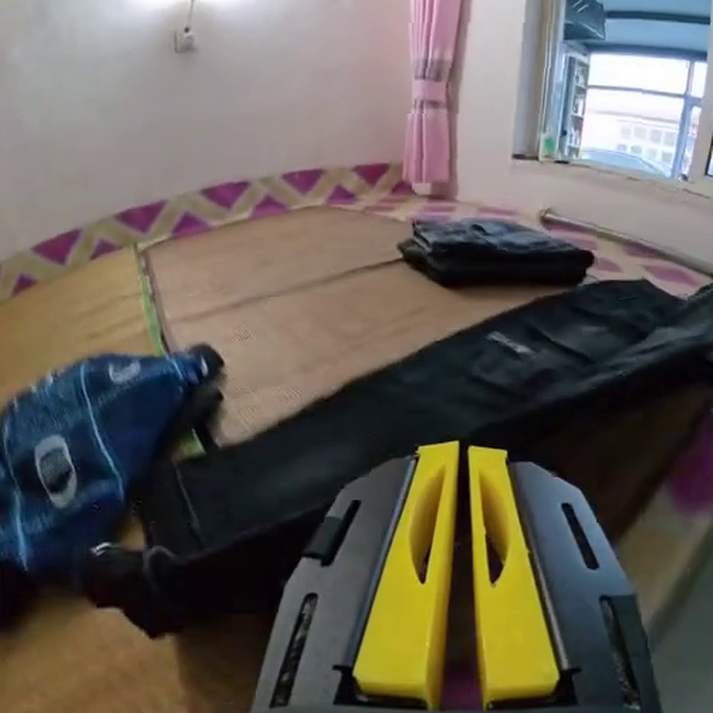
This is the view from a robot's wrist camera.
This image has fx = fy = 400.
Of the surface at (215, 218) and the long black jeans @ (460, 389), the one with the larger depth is the surface at (215, 218).
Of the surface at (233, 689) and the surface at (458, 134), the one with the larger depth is the surface at (458, 134).
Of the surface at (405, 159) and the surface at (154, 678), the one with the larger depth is the surface at (405, 159).
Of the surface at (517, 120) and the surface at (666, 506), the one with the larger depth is the surface at (517, 120).
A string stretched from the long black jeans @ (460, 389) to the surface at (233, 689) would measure 0.45 m.
